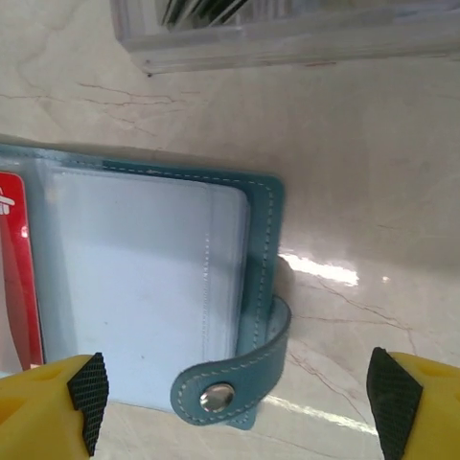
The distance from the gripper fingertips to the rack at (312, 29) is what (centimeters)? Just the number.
9.1
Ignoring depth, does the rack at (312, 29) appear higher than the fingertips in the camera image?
yes
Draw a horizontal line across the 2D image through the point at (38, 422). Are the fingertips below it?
no
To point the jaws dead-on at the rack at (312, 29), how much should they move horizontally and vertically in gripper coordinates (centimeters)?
right: 2.0; up: 7.7
